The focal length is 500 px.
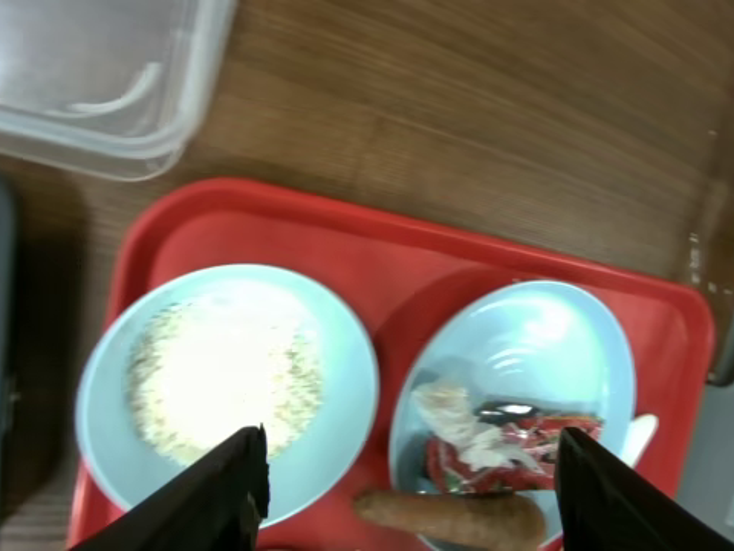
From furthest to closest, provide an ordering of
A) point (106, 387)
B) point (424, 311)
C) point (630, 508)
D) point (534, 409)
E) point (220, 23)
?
point (534, 409), point (424, 311), point (220, 23), point (106, 387), point (630, 508)

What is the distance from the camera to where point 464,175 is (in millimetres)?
287

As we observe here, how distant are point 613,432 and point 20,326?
0.353 meters

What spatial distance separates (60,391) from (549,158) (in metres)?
0.292

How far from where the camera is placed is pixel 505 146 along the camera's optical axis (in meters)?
0.294

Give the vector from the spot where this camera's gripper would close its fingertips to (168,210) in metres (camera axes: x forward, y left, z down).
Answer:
(0.132, 0.095, -0.063)

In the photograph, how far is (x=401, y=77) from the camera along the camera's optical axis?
0.877 ft

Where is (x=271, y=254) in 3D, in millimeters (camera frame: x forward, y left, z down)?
(256, 47, -10)

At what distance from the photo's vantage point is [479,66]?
281 mm

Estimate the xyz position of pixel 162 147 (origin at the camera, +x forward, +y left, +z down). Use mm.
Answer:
(232, 91, -57)

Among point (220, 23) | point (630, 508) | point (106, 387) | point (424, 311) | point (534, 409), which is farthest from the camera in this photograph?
point (534, 409)

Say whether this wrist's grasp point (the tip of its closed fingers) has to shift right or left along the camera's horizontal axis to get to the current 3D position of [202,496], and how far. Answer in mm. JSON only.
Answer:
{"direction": "left", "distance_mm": 31}

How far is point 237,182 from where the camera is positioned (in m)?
0.232

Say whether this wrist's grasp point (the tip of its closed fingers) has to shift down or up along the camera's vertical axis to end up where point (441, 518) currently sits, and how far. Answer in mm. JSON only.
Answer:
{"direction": "down", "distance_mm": 97}

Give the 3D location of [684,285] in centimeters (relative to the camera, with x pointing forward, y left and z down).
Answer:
(34.4, -23.4, 0.7)

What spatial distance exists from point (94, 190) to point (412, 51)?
17.1cm

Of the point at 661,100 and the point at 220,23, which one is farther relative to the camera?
the point at 661,100

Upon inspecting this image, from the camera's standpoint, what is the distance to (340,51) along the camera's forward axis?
0.255 m

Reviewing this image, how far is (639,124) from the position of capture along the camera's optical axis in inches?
12.79

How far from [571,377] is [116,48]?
0.316 meters

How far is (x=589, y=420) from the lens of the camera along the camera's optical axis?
0.328 meters

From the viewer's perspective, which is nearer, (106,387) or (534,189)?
(106,387)

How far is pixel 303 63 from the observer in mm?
251

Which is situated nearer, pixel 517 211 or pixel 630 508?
pixel 630 508

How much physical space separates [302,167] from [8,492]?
0.200 m

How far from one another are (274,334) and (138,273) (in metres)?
0.067

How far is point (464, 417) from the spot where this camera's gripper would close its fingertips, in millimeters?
197
